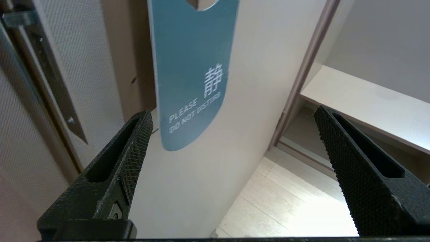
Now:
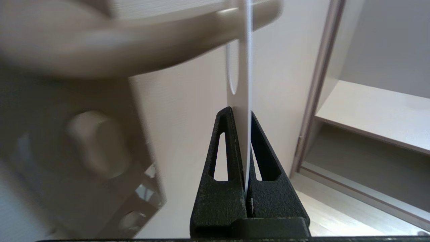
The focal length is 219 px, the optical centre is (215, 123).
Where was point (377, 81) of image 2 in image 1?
[356, 71]
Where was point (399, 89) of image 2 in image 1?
[373, 80]
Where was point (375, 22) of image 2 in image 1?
[365, 13]
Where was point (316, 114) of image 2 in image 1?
[301, 92]
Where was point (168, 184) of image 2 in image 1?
hidden
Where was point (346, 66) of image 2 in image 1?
[332, 53]
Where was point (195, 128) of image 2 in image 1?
hidden
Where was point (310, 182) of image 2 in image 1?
[285, 156]
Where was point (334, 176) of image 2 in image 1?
[306, 152]
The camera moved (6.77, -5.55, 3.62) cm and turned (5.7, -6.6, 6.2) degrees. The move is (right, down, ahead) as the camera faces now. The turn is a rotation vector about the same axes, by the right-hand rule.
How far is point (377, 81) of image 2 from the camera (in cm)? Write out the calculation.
In image 1: (356, 71)
Lens distortion: small
Without the rotation = (356, 71) rotated by (-5.7, 6.6, -6.2) degrees = (385, 73)
Disparity in x = 385 - 377 = 8 px, too small to triangulate
Depth ≈ 110.4 cm
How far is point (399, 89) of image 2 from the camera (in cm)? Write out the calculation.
In image 1: (373, 80)
Lens distortion: small
Without the rotation = (373, 80) rotated by (-5.7, 6.6, -6.2) degrees = (406, 80)
Disparity in y = 80 - 89 = -9 px, too small to triangulate
Depth ≈ 106.4 cm
